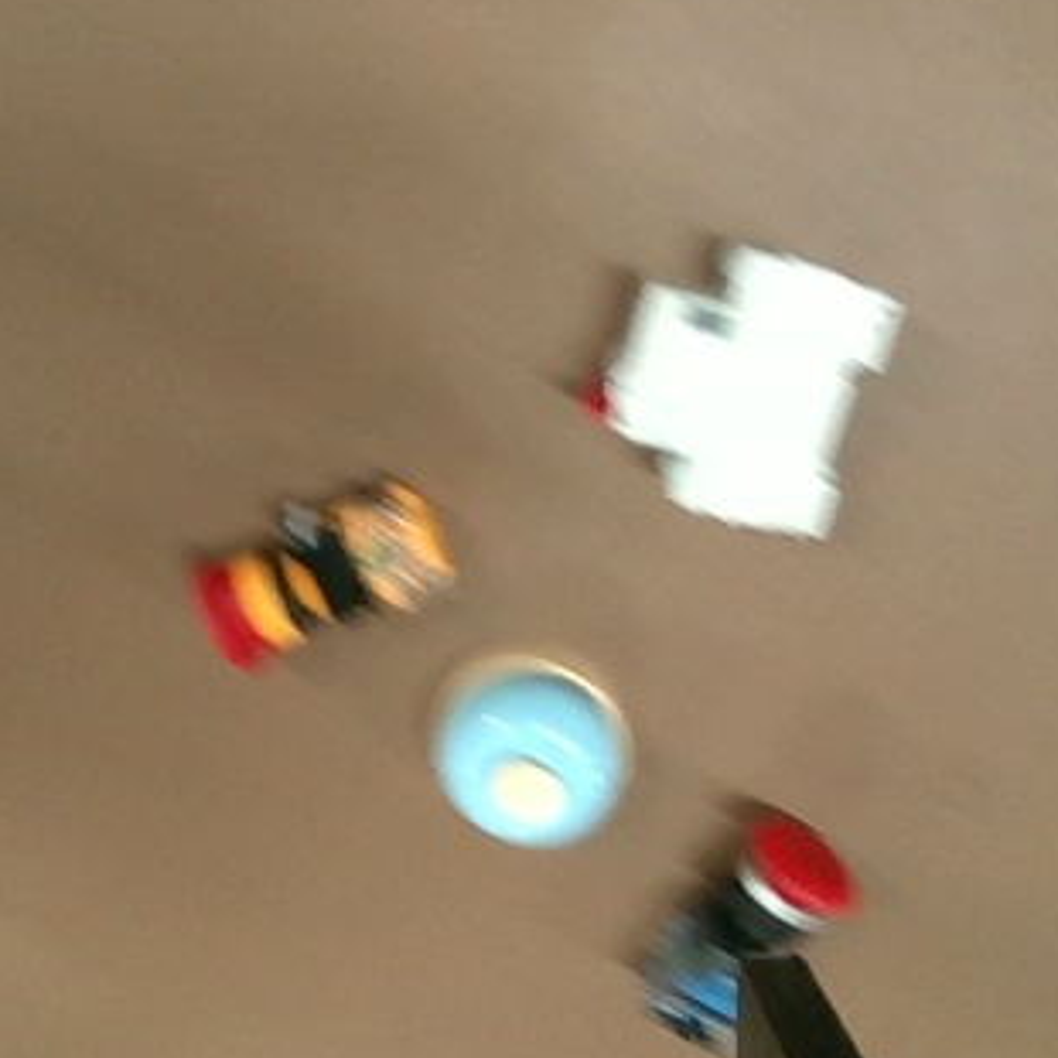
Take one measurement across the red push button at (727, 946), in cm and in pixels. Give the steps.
True size ≈ 8.0 cm
Opposite edges: (666, 1018), (822, 836)
Size in the image = √((822 - 666)² + (1018 - 836)²) = 240 px
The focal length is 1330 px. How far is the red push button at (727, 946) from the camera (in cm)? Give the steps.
Depth = focal length × true size / size in the image = 1330 × 8.0 / 240 = 44.3 cm
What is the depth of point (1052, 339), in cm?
40.1
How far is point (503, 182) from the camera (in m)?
0.40
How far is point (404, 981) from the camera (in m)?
0.49
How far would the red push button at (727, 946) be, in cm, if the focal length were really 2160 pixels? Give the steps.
Depth = focal length × true size / size in the image = 2160 × 8.0 / 240 = 72.0 cm
